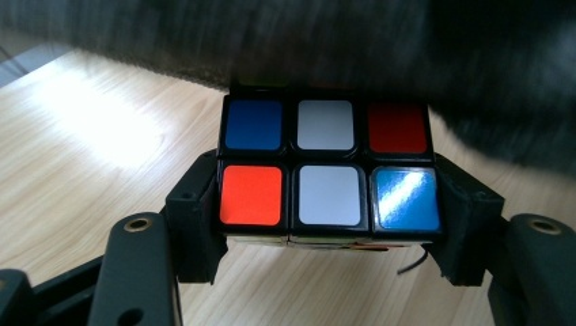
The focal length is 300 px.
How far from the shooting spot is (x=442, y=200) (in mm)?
80

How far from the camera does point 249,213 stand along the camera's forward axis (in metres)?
0.08

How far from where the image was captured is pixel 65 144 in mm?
254

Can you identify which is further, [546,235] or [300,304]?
[300,304]

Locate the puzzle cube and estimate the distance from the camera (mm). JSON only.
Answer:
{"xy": [325, 166], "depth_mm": 83}

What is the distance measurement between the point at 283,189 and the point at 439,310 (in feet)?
0.36

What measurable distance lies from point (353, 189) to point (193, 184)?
4.3 centimetres

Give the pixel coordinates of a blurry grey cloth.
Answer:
[476,75]

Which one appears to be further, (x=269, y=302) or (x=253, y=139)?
(x=269, y=302)

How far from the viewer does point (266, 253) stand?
0.549 ft

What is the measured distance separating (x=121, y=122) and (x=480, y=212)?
279 mm

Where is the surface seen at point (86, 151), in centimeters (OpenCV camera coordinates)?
(-16.8, -1.0, 24.5)

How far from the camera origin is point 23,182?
23.0 centimetres

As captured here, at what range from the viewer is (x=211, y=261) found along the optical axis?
8.0cm

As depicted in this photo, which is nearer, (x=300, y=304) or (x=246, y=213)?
(x=246, y=213)

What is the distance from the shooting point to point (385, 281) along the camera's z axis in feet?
0.49

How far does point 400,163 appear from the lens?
0.270 feet

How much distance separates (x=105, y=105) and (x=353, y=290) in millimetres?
278

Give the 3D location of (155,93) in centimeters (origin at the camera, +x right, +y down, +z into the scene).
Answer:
(-12.9, -6.8, 28.7)
